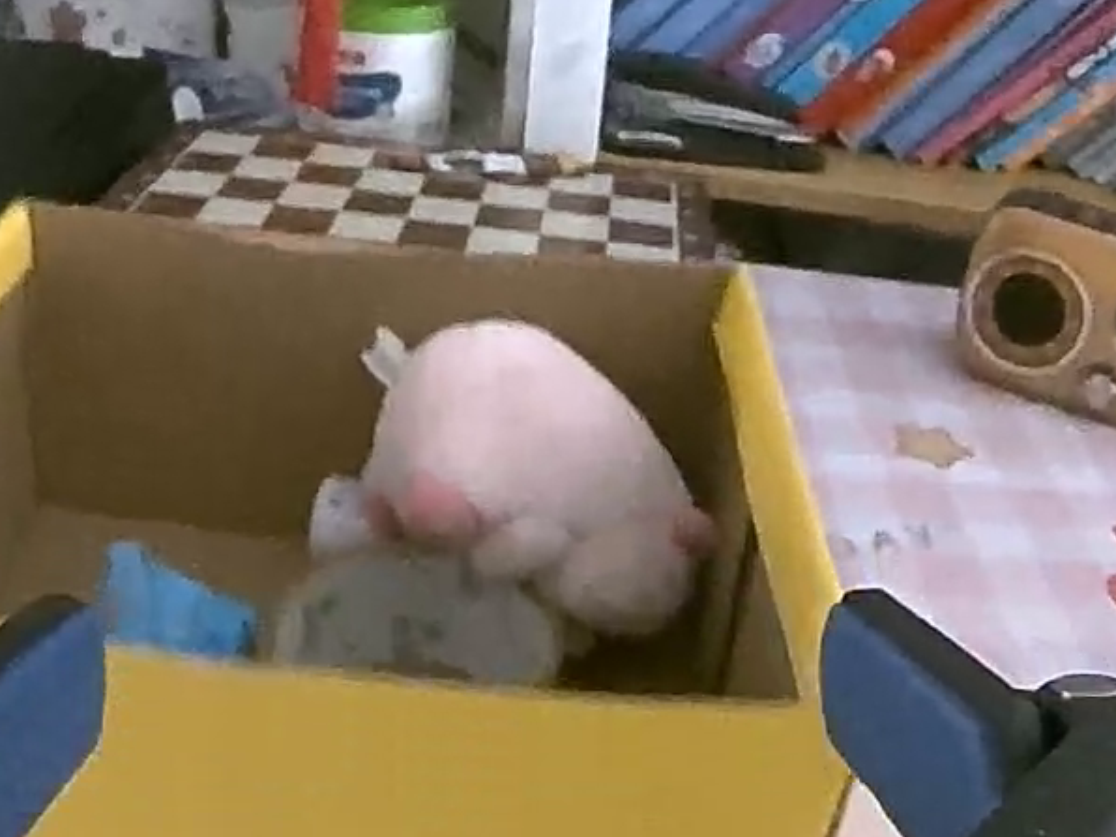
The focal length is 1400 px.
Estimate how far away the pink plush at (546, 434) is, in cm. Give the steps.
True size ≈ 6.9 cm
Endpoints: (484, 580), (581, 356)
Apparent size = sqrt((581 - 484)^2 + (580 - 356)^2) = 244 px
Distance from the camera = focal length * true size / apparent size = 1400 * 6.9 / 244 = 39.6 cm
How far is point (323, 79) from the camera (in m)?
0.76
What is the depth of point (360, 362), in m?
0.45
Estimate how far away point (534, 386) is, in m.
0.39
